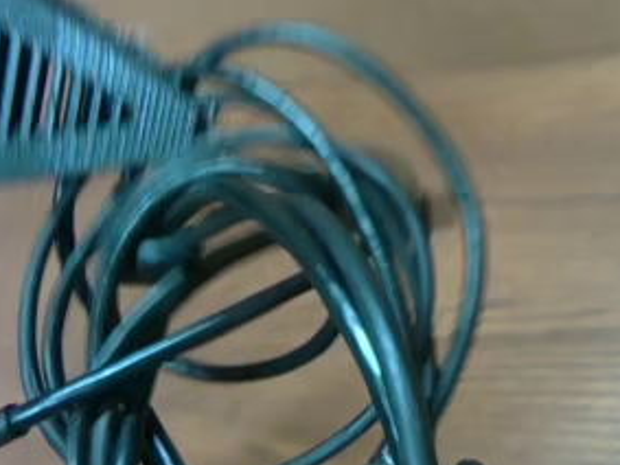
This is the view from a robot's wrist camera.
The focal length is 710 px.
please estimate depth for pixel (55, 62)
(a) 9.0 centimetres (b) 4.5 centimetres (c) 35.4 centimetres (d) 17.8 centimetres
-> d
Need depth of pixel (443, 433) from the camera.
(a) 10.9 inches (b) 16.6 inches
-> b
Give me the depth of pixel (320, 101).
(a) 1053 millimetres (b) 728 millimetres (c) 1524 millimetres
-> b
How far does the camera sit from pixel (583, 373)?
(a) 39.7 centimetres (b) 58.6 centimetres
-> a
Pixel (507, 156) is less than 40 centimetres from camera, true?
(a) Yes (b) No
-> b
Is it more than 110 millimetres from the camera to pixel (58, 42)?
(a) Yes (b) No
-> a
